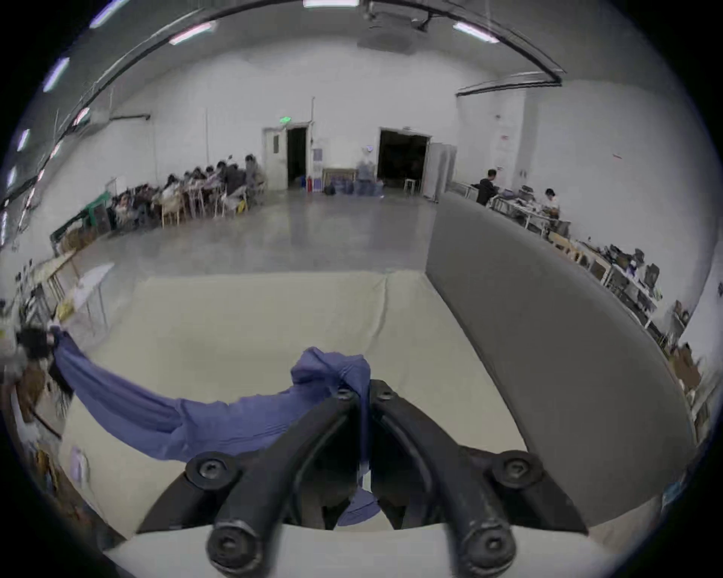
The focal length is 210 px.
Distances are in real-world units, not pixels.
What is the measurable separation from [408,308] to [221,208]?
16.544ft

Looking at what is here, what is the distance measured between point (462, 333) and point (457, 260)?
0.333m

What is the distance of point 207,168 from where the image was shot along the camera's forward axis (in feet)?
13.842

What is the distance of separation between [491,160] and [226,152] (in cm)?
886.9

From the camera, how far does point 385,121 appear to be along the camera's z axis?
5.092 m

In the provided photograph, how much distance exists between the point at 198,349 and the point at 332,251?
2132mm

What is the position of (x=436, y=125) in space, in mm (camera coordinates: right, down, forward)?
(2373, -5168, 5190)

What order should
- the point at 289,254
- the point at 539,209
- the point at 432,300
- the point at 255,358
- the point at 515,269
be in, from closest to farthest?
the point at 515,269
the point at 255,358
the point at 432,300
the point at 289,254
the point at 539,209

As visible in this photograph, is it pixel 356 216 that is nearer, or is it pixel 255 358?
pixel 255 358

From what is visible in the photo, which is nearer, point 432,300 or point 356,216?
point 432,300

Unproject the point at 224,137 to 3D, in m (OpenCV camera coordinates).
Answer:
(-4.222, -4.710, 4.616)

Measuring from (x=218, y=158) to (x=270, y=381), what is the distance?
7.507 meters

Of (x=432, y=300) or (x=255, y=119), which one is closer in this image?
(x=432, y=300)

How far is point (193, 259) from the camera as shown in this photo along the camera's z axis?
2.310 m

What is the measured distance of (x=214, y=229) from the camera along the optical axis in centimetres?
325.5

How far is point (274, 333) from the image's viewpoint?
82.2cm

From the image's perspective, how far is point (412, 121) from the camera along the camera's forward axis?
5.118 m

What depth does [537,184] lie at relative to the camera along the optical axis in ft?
15.554

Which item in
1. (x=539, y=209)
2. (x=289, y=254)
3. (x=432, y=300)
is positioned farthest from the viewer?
(x=539, y=209)

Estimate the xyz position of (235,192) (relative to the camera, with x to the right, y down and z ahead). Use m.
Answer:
(-2.613, -2.010, 3.659)

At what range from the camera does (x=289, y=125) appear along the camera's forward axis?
486.6 centimetres

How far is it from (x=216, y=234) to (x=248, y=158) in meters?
2.484

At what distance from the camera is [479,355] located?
760 mm
